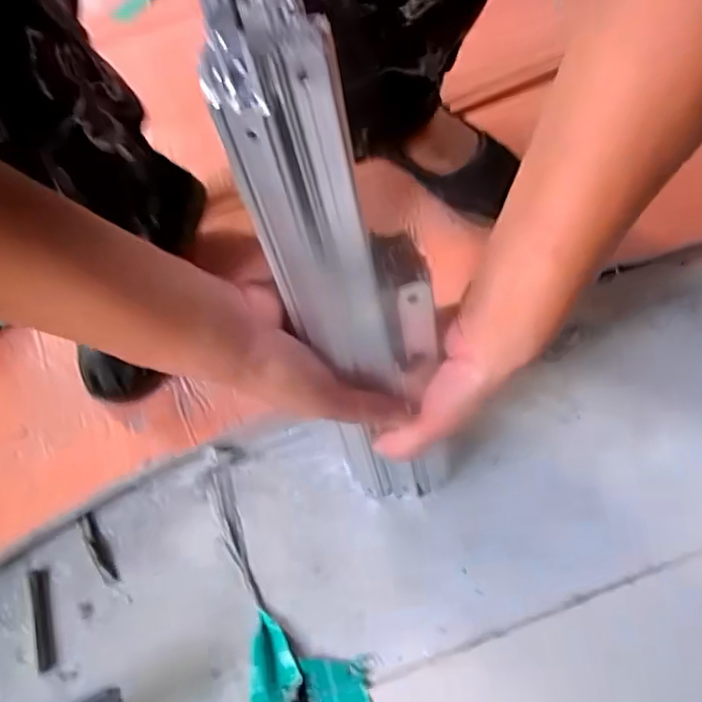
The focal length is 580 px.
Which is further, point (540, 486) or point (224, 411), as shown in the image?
point (224, 411)

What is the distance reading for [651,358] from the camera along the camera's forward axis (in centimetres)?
53.0

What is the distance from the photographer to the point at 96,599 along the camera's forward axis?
45.1 centimetres

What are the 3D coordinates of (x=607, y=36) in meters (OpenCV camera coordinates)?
(0.105, -0.127, 0.250)

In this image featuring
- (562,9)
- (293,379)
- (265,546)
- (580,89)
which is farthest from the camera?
(562,9)

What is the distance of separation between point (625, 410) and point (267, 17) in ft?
1.399

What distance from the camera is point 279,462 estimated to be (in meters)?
0.502

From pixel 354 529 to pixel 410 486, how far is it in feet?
0.190

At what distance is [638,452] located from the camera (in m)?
0.479

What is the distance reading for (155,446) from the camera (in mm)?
506

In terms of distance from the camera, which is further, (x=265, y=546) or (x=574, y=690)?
(x=265, y=546)

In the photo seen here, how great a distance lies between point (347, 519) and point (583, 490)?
7.62 inches

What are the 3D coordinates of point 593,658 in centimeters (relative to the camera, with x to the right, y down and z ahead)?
(16.9, 21.5, 38.3)

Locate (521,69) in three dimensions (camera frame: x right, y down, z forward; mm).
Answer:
(230, -372, 816)

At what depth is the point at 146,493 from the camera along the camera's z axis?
498 millimetres

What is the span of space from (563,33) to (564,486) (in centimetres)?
59.5

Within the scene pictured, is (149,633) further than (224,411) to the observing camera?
No

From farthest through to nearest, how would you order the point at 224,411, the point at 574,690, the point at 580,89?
the point at 224,411
the point at 574,690
the point at 580,89

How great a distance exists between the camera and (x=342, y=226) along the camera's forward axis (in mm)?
262

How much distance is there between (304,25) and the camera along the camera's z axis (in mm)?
212

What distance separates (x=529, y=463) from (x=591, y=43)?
31.7cm

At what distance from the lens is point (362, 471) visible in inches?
19.26

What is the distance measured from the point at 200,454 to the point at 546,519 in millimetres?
293
